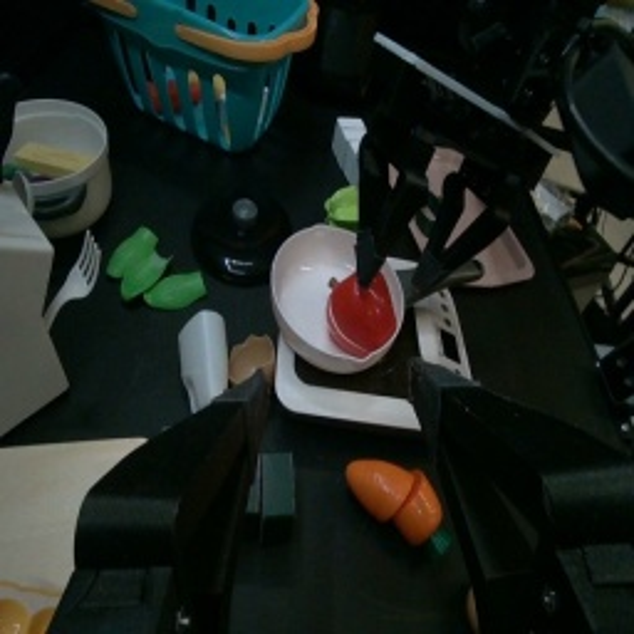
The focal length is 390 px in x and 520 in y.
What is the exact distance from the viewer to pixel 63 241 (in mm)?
374

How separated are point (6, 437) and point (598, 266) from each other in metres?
1.090

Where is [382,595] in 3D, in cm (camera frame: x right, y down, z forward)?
(4.4, 14.2, 26.5)

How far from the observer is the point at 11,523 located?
15.0cm

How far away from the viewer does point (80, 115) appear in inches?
15.78

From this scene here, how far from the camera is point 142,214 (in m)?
0.413

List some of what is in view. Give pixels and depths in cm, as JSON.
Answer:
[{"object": "orange toy carrot", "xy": [392, 494], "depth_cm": 27.1}]

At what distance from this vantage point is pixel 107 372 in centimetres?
31.3

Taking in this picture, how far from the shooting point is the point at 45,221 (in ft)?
1.152

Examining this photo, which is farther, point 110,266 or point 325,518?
point 110,266

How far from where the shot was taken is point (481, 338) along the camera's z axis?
41.3 centimetres

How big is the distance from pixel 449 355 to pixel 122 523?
12.89 inches

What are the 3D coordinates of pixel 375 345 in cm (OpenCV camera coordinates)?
(4.4, 1.4, 30.1)

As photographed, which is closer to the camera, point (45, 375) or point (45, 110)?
point (45, 375)

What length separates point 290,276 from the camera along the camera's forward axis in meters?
0.335

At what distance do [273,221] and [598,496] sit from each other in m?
0.380

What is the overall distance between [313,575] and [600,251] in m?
0.962
